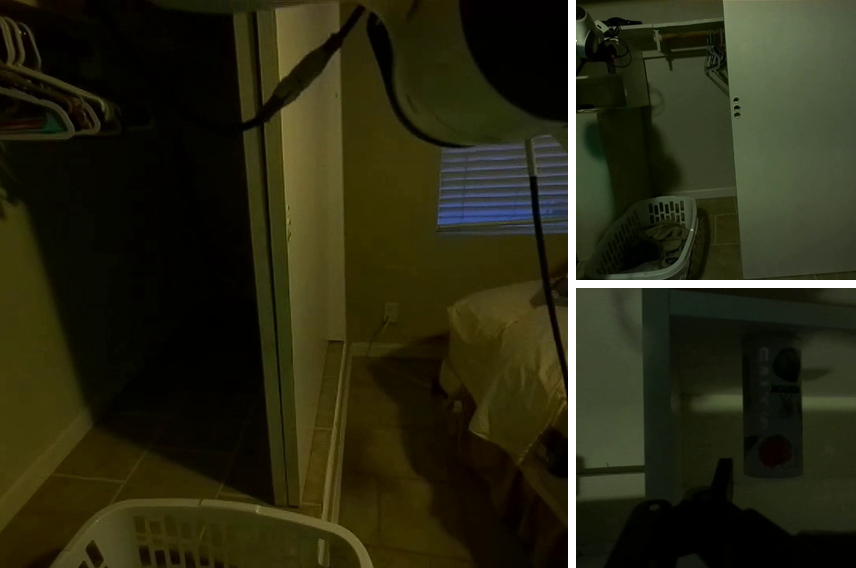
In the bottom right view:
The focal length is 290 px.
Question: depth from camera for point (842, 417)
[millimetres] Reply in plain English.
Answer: Point (842, 417) sits 556mm from the camera.

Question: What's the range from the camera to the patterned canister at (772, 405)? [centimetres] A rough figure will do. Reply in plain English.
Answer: Along the camera's viewing axis, the patterned canister at (772, 405) is 17cm out.

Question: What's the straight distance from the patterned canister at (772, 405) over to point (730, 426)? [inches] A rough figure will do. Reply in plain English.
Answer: The estimated distance from point (730, 426) to the patterned canister at (772, 405) is 14in.

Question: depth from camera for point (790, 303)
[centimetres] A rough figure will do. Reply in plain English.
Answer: Point (790, 303) has a depth from the camera of 16cm.

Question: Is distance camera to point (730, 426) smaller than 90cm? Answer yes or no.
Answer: Yes.

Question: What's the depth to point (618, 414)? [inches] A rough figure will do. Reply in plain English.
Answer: The z-distance from the camera to point (618, 414) is 21in.

